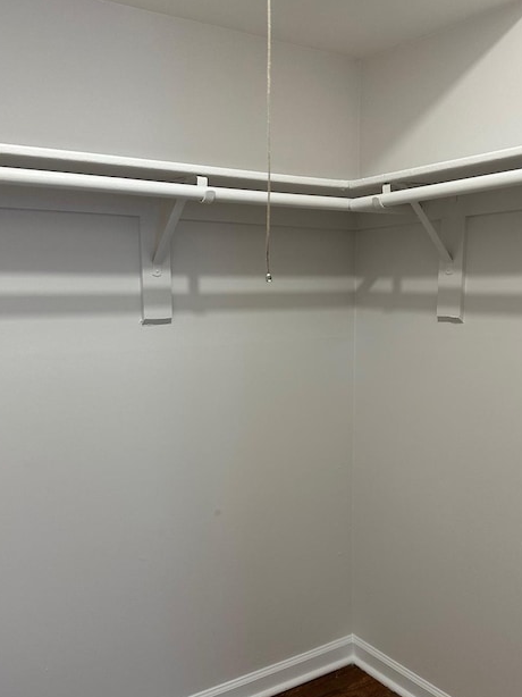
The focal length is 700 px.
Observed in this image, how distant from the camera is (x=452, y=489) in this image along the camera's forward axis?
1973 millimetres

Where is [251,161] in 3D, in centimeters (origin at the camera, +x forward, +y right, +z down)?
(202, -3, -53)

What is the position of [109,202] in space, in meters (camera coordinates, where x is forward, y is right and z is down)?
(1.79, -0.38, -0.37)

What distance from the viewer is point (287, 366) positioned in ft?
7.07

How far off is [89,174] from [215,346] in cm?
60

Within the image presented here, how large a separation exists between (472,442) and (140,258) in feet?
3.38

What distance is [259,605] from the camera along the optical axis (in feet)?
7.06

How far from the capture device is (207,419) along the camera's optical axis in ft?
6.58

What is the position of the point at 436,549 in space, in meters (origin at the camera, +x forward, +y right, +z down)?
(2.03, 0.52, 0.60)

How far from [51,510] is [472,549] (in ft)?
3.78

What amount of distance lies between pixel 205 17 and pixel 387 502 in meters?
1.50

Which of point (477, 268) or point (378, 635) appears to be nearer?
point (477, 268)

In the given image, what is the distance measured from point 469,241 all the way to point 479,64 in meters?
0.45

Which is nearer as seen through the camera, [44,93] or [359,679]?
[44,93]

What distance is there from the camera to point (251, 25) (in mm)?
1941

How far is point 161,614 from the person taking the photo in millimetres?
1964

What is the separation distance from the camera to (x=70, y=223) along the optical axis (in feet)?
5.76

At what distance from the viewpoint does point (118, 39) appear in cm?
179

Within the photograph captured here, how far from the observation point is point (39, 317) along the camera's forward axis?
5.68ft

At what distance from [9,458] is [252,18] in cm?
130

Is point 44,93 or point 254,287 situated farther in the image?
point 254,287
